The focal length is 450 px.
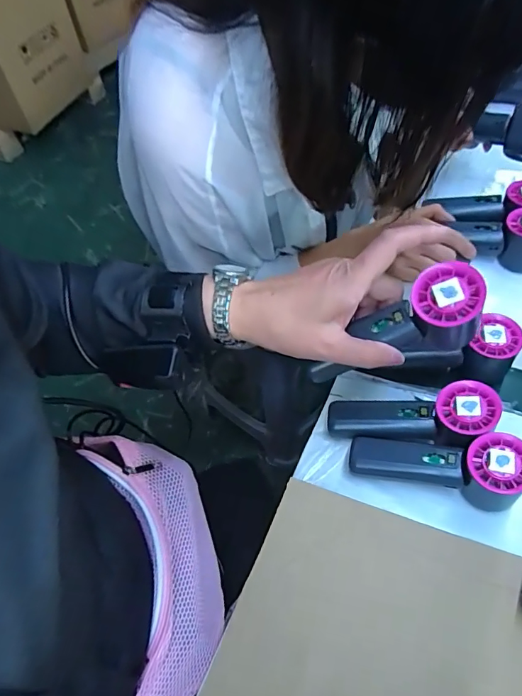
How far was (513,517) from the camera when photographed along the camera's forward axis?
0.35 meters

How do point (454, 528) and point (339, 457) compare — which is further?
point (339, 457)

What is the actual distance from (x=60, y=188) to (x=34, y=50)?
44.1 cm

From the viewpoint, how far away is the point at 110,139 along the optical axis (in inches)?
89.14

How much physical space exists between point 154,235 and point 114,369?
18.7 cm

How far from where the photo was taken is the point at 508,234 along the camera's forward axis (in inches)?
21.13

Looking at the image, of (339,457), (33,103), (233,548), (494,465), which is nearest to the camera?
(494,465)

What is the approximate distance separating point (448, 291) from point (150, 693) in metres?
0.40

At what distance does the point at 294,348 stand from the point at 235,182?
198 mm

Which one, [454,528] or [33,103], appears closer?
[454,528]

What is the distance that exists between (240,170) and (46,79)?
1.89m

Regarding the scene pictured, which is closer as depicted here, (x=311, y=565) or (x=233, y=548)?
(x=311, y=565)

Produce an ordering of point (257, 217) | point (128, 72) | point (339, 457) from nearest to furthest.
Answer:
point (339, 457)
point (128, 72)
point (257, 217)

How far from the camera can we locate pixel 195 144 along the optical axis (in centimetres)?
44.1

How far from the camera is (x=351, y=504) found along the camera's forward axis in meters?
0.37

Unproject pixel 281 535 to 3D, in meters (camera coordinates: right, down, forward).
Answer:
(0.019, 0.164, 0.363)

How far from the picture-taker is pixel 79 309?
397 mm

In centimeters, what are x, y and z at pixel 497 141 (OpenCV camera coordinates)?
(31.5, -26.1, 60.2)

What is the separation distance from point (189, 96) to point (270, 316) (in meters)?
0.21

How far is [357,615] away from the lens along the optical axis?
0.32 metres

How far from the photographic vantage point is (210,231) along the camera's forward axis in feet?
1.66

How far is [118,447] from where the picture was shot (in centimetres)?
45.3

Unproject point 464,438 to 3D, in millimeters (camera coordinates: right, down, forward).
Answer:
(182, 81, 364)
